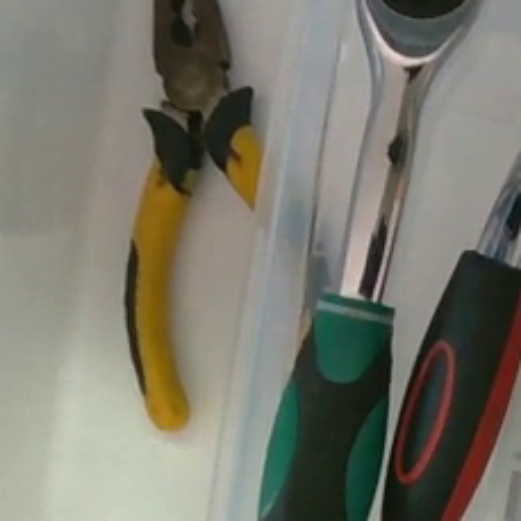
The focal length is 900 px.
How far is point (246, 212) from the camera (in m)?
0.272
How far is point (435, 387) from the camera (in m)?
0.176
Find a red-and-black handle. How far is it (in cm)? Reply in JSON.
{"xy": [462, 376], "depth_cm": 17.4}
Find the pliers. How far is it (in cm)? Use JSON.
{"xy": [205, 119], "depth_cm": 26.7}
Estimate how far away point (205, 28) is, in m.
0.268
